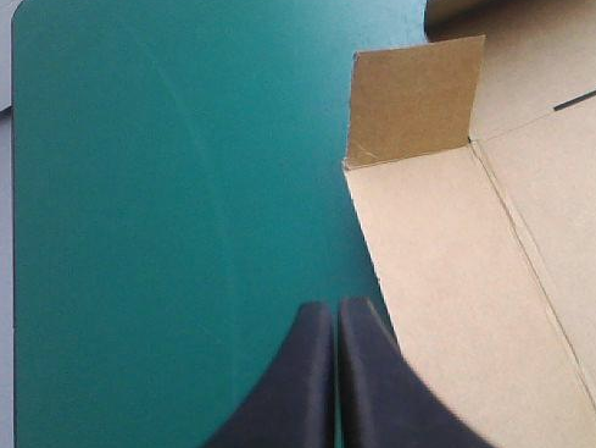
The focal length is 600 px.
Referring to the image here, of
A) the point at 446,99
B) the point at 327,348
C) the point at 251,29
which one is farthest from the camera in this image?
the point at 251,29

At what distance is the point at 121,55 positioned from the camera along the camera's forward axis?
588 mm

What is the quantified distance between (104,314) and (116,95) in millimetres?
207

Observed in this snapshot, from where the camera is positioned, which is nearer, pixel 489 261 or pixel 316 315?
pixel 316 315

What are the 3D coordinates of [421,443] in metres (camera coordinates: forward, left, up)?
(0.071, -0.014, -0.025)

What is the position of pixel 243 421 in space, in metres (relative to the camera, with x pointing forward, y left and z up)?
(0.079, 0.007, -0.025)

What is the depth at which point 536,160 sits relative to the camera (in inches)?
15.94

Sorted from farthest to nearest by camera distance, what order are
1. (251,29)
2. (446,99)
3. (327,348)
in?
1. (251,29)
2. (446,99)
3. (327,348)

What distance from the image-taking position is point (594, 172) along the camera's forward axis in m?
0.39

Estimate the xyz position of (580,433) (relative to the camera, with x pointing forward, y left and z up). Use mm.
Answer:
(349, -162, -120)

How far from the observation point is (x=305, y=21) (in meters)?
0.52

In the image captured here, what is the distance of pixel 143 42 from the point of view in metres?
0.58

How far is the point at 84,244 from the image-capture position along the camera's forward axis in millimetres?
530

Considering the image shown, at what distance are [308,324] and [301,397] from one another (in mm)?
23

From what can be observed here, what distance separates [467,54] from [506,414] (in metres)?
0.22

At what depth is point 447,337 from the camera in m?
0.38

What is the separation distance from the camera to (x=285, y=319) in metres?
0.44

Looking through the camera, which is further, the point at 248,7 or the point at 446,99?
the point at 248,7

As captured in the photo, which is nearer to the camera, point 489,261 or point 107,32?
point 489,261

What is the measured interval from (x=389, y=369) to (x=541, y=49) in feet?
1.32

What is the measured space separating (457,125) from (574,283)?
0.13 metres

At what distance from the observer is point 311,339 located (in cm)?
10.0

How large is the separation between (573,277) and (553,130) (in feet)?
0.34
